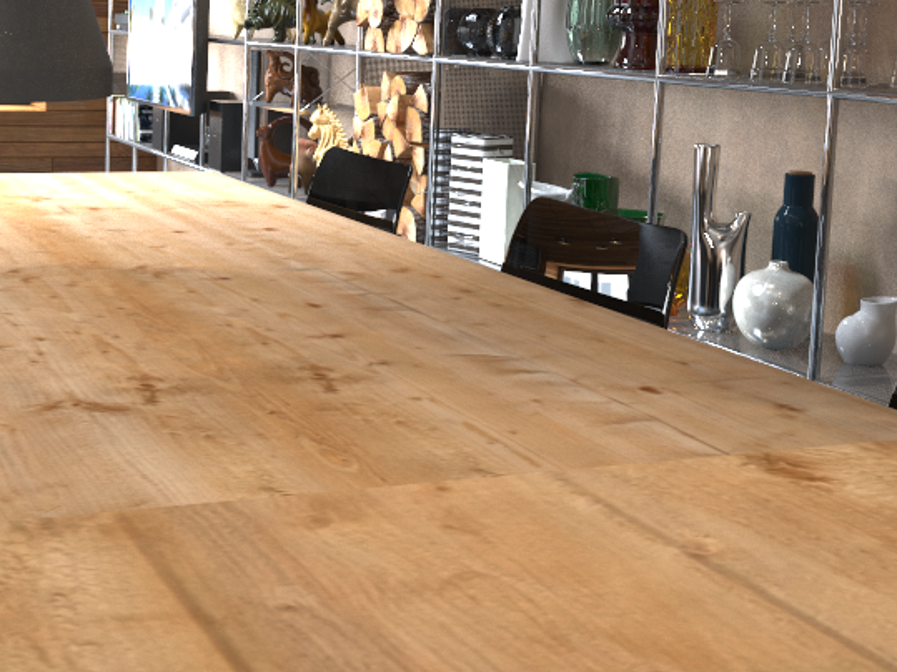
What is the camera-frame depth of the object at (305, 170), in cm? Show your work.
Edge pixels: (307, 138), (301, 195)
True size parallel to the image plane ≈ 22.1 cm
Size in the image = √((307 - 301)² + (195 - 138)²) = 57 px
Focal length ≈ 1480 px
Depth = focal length × true size / size in the image = 1480 × 22.1 / 57 = 573.8 cm
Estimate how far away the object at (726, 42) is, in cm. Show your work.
Edge pixels: (728, 2), (728, 78)
True size parallel to the image plane ≈ 16.9 cm
Size in the image = 78 - 2 = 76 px
Depth = focal length × true size / size in the image = 1480 × 16.9 / 76 = 329.1 cm
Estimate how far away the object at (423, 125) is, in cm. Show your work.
Edge pixels: (399, 107), (487, 134)
True size parallel to the image plane ≈ 28.5 cm
Size in the image = √((487 - 399)² + (134 - 107)²) = 92 px
Depth = focal length × true size / size in the image = 1480 × 28.5 / 92 = 458.5 cm
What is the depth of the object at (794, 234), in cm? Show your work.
Edge pixels: (799, 170), (793, 272)
True size parallel to the image plane ≈ 22.9 cm
Size in the image = √((799 - 793)² + (272 - 170)²) = 102 px
Depth = focal length × true size / size in the image = 1480 × 22.9 / 102 = 332.3 cm
